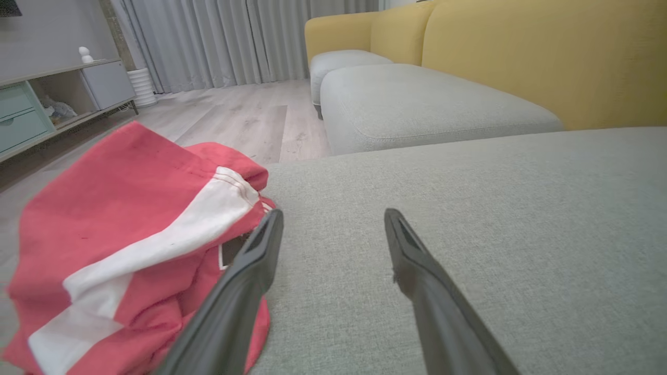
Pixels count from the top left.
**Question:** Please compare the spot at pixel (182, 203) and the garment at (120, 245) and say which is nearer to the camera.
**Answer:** the garment at (120, 245)

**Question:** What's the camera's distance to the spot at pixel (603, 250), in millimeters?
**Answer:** 210 mm

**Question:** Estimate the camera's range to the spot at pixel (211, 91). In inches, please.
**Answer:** 123.5 in

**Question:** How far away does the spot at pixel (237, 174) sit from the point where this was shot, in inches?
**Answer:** 8.2 in

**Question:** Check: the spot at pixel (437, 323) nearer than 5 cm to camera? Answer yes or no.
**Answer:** no

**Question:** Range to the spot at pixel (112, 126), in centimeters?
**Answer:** 209.6 cm

